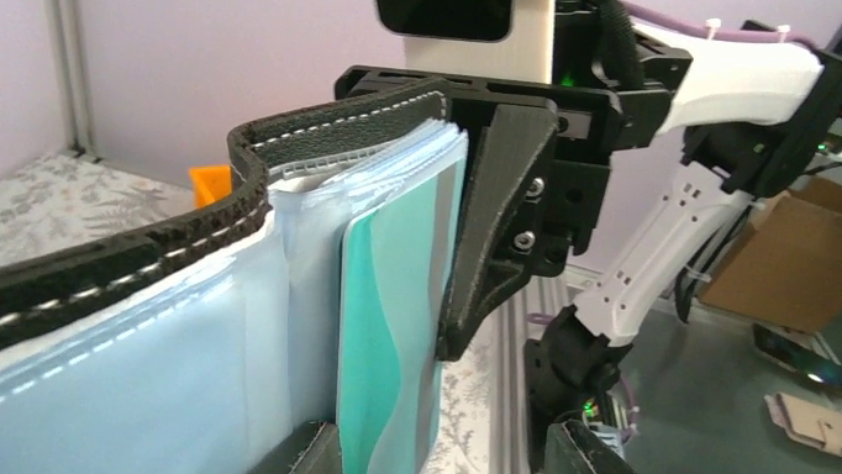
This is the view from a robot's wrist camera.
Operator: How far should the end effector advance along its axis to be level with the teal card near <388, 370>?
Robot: 1.1 centimeters
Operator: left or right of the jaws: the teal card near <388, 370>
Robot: left
